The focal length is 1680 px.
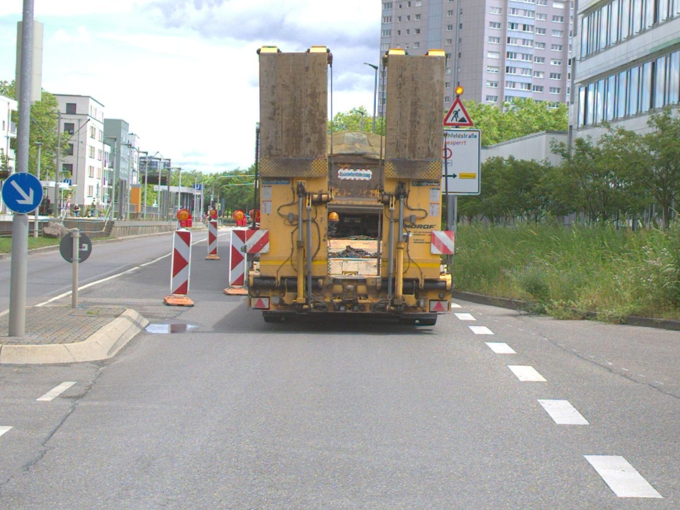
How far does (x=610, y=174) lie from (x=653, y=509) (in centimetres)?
3489

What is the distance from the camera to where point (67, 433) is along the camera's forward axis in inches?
446

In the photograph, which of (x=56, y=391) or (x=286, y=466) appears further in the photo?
(x=56, y=391)

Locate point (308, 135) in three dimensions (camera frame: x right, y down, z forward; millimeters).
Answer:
(-373, -1416, 20051)

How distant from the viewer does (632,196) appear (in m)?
42.4

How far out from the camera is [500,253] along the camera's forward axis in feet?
113

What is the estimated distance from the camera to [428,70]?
2011 centimetres

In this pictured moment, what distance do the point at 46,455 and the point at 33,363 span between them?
5.65 metres

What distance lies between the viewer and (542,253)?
3116 cm

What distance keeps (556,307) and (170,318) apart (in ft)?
19.3

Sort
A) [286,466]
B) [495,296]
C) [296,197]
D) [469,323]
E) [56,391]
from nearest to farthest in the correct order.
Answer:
1. [286,466]
2. [56,391]
3. [296,197]
4. [469,323]
5. [495,296]

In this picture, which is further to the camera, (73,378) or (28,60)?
(28,60)

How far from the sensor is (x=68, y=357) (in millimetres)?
16198

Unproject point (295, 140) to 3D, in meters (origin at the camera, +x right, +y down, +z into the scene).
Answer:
(-0.53, -1.35, 20.08)

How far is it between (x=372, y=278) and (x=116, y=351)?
4575 millimetres

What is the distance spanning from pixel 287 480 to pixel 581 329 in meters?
13.7

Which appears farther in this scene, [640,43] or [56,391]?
[640,43]

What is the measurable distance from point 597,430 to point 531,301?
14937mm

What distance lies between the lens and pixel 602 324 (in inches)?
930

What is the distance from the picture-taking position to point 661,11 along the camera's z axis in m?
66.5

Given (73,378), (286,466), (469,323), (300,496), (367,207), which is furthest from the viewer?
(367,207)

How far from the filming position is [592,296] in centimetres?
2489

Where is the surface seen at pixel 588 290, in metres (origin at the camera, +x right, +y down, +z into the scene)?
(3.73, 0.53, 25.19)
